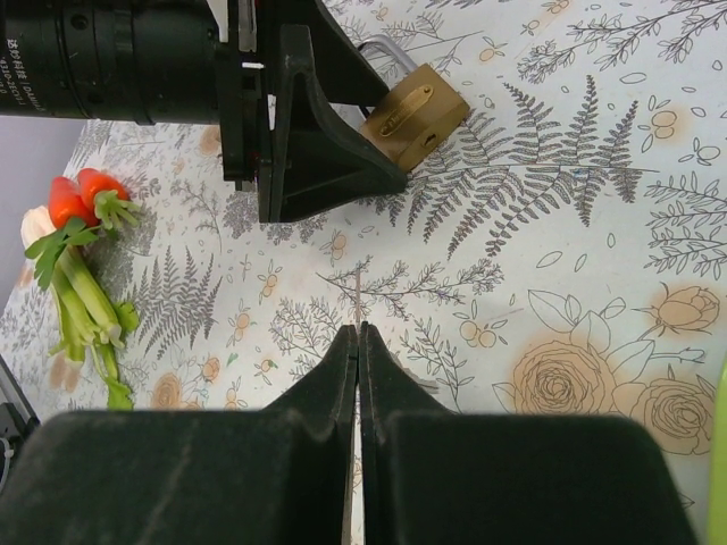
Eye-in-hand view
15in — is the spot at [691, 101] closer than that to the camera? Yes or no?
Yes

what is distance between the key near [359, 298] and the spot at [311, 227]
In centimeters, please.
6.9cm

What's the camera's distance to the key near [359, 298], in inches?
10.3in

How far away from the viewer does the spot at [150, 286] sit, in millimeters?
407mm

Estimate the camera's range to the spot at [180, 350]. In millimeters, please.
352mm

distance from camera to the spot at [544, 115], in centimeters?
22.3cm

